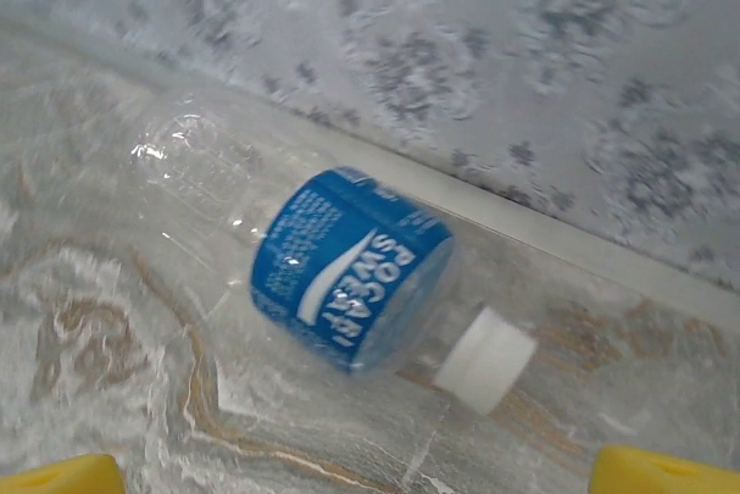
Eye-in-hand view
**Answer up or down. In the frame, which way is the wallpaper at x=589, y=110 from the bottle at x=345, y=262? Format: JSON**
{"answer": "up"}

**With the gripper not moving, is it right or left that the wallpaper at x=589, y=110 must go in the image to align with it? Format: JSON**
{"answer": "left"}

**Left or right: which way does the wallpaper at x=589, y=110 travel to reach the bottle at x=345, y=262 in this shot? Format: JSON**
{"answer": "left"}

